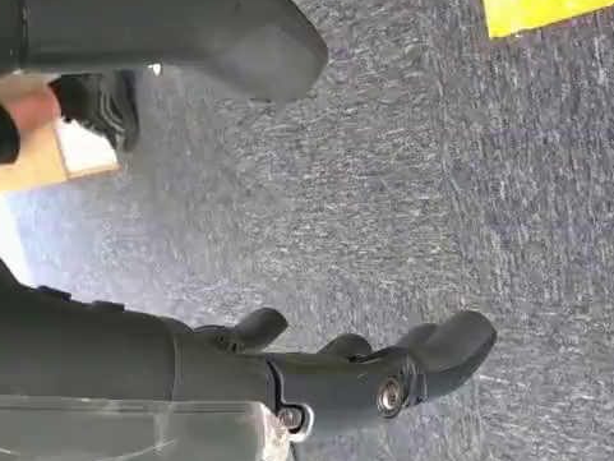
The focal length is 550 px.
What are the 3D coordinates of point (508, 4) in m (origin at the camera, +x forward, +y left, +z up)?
(0.597, -0.220, 0.245)

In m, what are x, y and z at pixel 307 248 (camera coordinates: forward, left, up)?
(0.990, -0.001, -0.033)

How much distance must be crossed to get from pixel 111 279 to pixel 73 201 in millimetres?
301

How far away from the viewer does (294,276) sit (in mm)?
1043

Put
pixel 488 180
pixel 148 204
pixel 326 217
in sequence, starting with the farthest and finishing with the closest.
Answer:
pixel 148 204
pixel 326 217
pixel 488 180

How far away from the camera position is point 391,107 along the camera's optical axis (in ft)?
2.498

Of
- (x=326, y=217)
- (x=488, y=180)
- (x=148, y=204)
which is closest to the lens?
(x=488, y=180)

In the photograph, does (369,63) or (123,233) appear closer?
(369,63)

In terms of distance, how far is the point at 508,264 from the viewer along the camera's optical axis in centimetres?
67.9

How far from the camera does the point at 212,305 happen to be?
1326 millimetres

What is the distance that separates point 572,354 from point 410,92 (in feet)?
1.273

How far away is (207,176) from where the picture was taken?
1.184m

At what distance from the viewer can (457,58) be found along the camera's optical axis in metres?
0.662

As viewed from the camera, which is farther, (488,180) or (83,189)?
(83,189)

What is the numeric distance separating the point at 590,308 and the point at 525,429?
21.6 cm

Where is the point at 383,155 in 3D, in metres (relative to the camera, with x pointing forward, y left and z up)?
(0.794, -0.111, 0.108)

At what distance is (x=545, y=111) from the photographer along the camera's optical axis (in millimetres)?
594

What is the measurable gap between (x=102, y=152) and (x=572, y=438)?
133.9 centimetres

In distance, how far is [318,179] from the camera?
92.1cm

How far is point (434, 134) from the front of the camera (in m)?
0.717

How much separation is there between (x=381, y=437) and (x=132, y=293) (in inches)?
39.62

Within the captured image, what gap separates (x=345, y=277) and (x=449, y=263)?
0.743 ft

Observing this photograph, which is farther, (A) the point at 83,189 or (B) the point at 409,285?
(A) the point at 83,189
